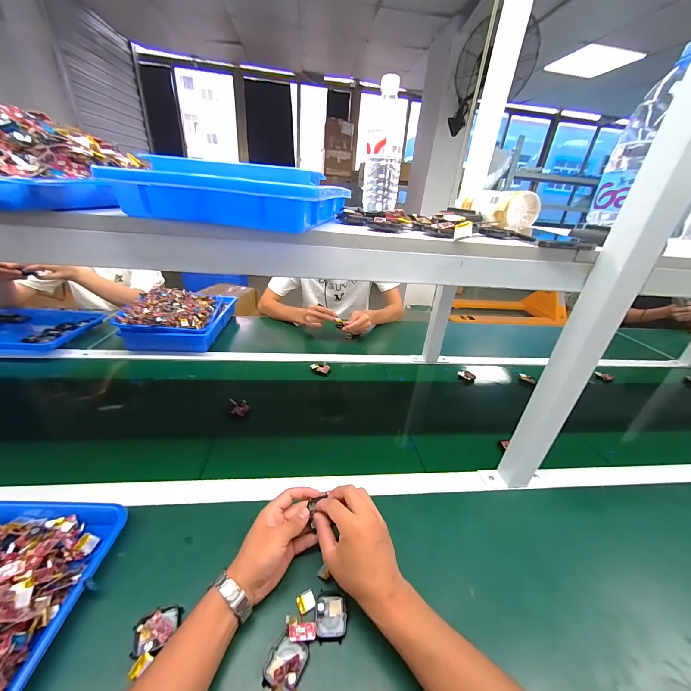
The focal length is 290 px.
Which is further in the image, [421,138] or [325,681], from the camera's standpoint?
[421,138]

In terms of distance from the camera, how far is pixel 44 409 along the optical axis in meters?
1.42

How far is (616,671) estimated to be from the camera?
12.89 inches

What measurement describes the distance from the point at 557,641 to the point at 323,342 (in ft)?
2.79

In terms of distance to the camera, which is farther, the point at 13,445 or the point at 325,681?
the point at 13,445

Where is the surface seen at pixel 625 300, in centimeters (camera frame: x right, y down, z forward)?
(35.0, -5.6, 36.4)

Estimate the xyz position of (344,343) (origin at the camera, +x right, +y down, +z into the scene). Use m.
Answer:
(-0.002, -0.005, 1.014)

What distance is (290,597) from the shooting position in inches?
14.43

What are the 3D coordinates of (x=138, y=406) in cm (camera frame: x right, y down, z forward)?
(-83.3, 24.7, 117.2)

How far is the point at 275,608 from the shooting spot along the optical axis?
1.165 ft

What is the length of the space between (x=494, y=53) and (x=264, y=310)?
3.000 ft

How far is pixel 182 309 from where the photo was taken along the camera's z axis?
90.7 cm

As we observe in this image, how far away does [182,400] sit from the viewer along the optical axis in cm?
125.1

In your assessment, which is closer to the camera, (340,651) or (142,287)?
(340,651)

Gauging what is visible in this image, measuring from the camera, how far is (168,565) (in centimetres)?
39.2

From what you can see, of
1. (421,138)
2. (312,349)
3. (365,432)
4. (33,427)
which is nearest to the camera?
(312,349)

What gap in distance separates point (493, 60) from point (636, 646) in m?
0.98

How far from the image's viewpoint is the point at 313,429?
127.4 centimetres

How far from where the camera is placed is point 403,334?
3.865ft

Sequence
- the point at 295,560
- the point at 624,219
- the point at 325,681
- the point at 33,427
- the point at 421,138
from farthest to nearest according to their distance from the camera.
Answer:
1. the point at 421,138
2. the point at 33,427
3. the point at 295,560
4. the point at 624,219
5. the point at 325,681

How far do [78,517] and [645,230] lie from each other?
81.1cm

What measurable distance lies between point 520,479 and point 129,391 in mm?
1303

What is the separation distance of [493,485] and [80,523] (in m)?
0.65
